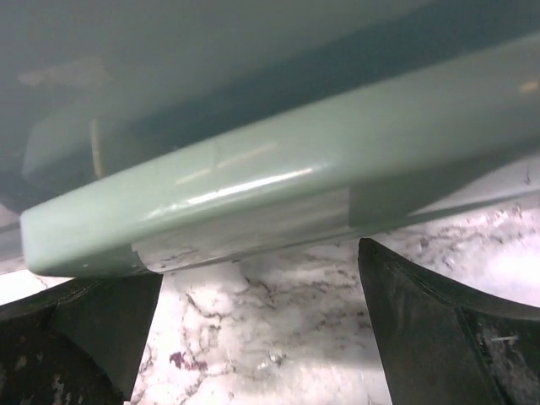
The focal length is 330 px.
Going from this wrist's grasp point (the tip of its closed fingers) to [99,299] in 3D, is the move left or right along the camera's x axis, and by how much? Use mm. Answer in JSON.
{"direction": "left", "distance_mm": 44}

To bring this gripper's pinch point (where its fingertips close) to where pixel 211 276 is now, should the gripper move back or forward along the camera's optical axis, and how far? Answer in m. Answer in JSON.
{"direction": "forward", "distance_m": 0.041}

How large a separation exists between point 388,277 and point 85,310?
0.09 metres

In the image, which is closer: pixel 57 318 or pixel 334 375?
pixel 57 318

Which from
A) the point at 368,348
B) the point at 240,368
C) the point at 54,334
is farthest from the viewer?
the point at 240,368

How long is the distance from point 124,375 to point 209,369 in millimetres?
83

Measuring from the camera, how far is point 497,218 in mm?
144

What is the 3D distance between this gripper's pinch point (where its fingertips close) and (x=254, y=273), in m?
0.04

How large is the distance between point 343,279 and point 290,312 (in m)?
0.03

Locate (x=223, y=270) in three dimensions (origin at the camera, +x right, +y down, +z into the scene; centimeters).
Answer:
(-2.8, 3.7, 18.8)

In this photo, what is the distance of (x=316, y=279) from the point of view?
0.554 feet

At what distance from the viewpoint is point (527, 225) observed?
0.14m

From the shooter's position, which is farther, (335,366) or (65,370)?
(335,366)

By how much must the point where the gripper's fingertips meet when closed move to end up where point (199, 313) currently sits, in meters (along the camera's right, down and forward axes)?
(-0.036, 0.043, 0.041)

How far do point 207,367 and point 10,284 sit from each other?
0.18 meters

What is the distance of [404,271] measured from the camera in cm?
10.2

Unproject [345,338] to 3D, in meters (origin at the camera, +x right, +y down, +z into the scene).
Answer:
(0.035, 0.065, 0.160)

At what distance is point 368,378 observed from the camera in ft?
0.51

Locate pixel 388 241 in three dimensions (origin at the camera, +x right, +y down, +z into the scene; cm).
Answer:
(5.6, 1.8, 15.9)

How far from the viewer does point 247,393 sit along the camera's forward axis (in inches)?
6.84

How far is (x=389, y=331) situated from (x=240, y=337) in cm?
9.5

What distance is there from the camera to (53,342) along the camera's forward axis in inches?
2.96

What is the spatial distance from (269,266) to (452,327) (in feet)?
0.38

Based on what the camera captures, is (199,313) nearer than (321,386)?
No

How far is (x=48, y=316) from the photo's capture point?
0.07m

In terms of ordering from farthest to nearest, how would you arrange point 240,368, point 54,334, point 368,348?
point 240,368 > point 368,348 > point 54,334

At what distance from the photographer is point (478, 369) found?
0.204ft
